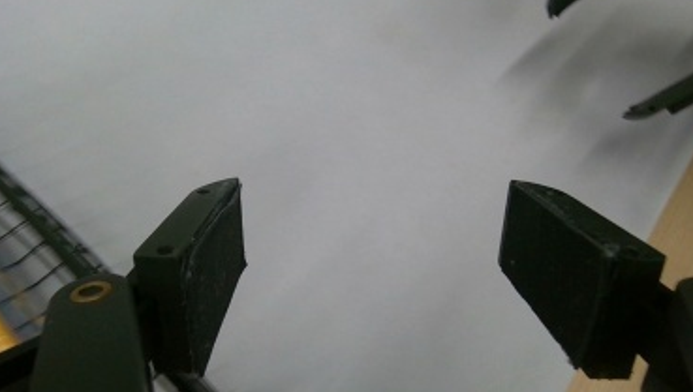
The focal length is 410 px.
What's the camera depth reading for pixel [431, 293]?
Roughly 21.3 centimetres
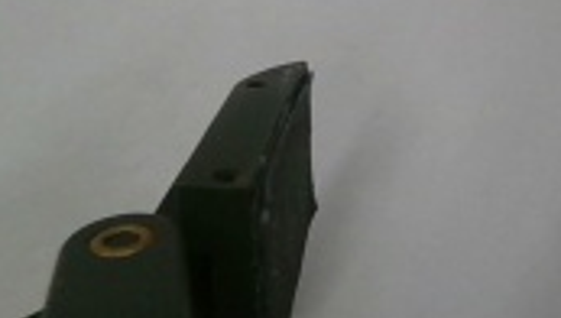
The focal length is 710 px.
What's the camera depth reading for pixel [225, 56]?
Roughly 16.3 centimetres
